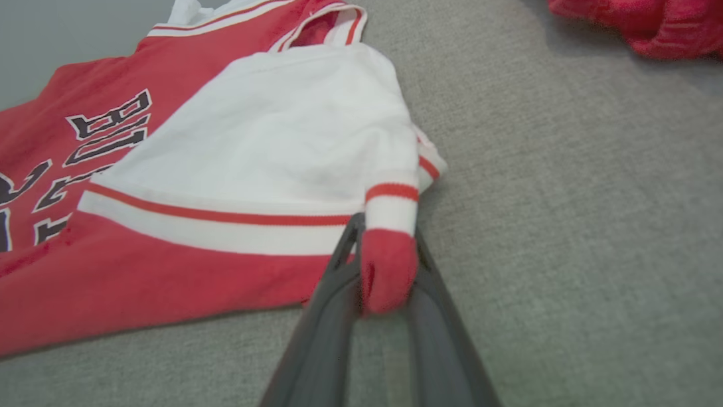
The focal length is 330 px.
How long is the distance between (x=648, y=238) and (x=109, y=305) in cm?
18.3

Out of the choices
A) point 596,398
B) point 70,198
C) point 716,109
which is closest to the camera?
point 596,398

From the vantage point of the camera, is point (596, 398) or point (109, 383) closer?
point (596, 398)

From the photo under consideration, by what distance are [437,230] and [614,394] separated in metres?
0.064

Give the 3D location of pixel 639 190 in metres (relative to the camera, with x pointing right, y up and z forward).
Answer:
(0.089, 0.004, 0.097)

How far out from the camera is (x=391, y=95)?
0.433 feet

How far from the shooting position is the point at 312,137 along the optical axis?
124 mm

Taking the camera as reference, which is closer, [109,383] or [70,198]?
[109,383]

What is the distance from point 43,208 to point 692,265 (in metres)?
0.271

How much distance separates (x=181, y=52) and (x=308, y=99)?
15.3cm

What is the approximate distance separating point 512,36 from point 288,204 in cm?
13.5

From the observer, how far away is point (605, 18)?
0.398ft

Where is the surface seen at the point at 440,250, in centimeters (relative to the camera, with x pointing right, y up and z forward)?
(2.6, -1.6, 10.7)

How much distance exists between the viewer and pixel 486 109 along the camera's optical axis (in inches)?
5.21

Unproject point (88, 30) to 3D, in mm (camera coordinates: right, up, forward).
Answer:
(-522, 332, 634)

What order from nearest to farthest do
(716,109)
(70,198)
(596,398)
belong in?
(596,398)
(716,109)
(70,198)

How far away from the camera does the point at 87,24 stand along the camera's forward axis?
626 millimetres

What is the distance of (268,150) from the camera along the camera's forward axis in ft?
0.416

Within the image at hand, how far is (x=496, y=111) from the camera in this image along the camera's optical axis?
13.0 centimetres

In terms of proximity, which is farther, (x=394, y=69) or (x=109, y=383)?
(x=394, y=69)

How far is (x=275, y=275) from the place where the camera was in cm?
10.8

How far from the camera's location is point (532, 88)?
5.17 inches

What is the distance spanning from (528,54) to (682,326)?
0.397 feet
